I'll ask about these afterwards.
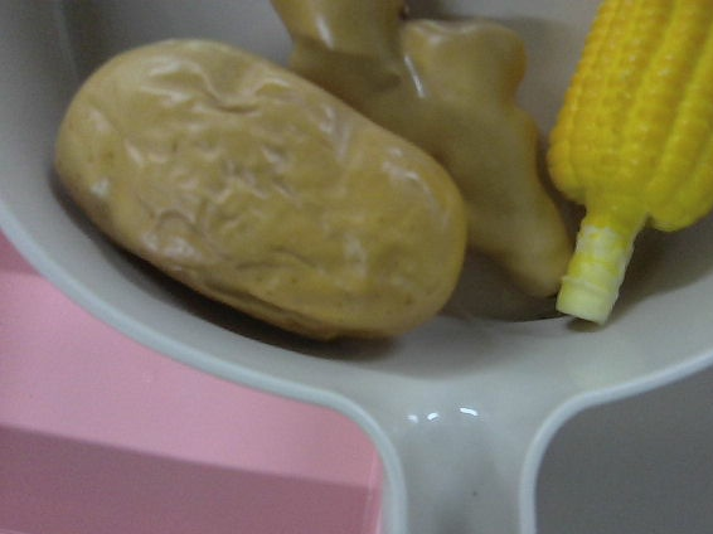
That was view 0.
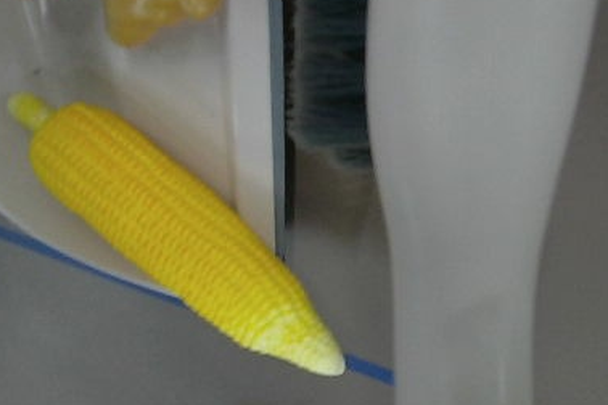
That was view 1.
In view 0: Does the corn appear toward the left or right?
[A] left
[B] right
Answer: B
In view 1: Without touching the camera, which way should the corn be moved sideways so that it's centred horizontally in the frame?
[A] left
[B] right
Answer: B
